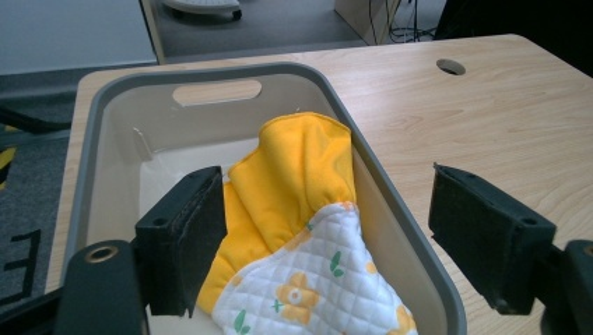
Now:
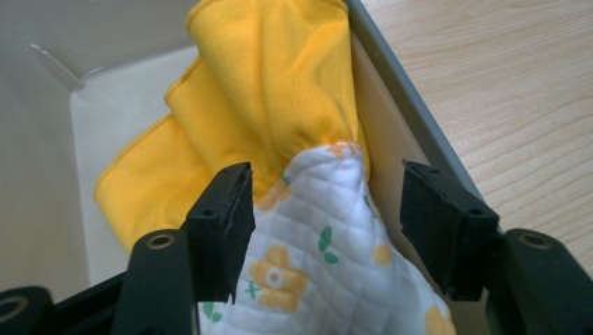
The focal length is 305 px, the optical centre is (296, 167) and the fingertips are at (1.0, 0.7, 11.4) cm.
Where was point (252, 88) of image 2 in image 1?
[297, 168]
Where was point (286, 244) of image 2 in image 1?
[305, 271]
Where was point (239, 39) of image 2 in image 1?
[292, 141]
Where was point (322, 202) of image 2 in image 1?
[335, 236]
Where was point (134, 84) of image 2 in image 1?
[190, 162]
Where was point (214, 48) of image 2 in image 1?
[276, 144]
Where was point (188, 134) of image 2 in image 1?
[240, 196]
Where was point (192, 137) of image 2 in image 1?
[243, 198]
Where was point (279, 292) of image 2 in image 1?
[297, 307]
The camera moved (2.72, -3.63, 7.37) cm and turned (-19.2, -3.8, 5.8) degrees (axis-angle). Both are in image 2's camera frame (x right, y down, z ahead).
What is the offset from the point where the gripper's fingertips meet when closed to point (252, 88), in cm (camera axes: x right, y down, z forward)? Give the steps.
Match in image 1: (297, 168)
Lens distortion: small
With the camera's turn undone = (297, 168) rotated by (19.2, 3.8, -5.8) degrees = (313, 61)
Disparity in x = 313 − 252 = 61 px
Pixels from centre = 313 − 296 = 17 px
Depth = (focal length × move right − pixels from centre × move ahead) ÷ disparity = (305 × 2.72 − 17 × 7.37) ÷ 61 = (829.6 − 125.29) ÷ 61 = 704.31 ÷ 61 = 11.5 cm
Right of the camera = (x − centre x) × depth ÷ focal length = (252 − 296) × 11.5 ÷ 305 = -1.7 cm
Down from the camera = (y − centre y) × depth ÷ focal length = (88 − 167) × 11.5 ÷ 305 = -3.0 cm
Offset = (right, down, depth) − fingertips = (-1.7, -3.0, 11.5) − (1.0, 0.7, 11.4) = (-2.7, -3.7, 0.1) cm
Is that point where the fingertips would close? no
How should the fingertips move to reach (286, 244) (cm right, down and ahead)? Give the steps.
Match in image 1: (305, 271)
Lens distortion: small
With the camera's turn undone = (305, 271) rotated by (19.2, 3.8, -5.8) degrees = (329, 163)
Disparity in y = 163 − 244 = -81 px
Pixels from centre = 163 − 167 = -4 px
Depth = (focal length × move down − pixels from centre × move ahead) ÷ disparity = (305 × (-3.63) − (-4) × 7.37) ÷ (-81) = (-1107.15 − (-29.48)) ÷ (-81) = -1077.67 ÷ (-81) = 13.3 cm
Right of the camera = (x − centre x) × depth ÷ focal length = (286 − 296) × 13.3 ÷ 305 = -0.4 cm
Down from the camera = (y − centre y) × depth ÷ focal length = (244 − 167) × 13.3 ÷ 305 = 3.4 cm
Offset = (right, down, depth) − fingertips = (-0.4, 3.4, 13.3) − (1.0, 0.7, 11.4) = (-1.4, 2.7, 1.9) cm
Is that point where the fingertips would close? no
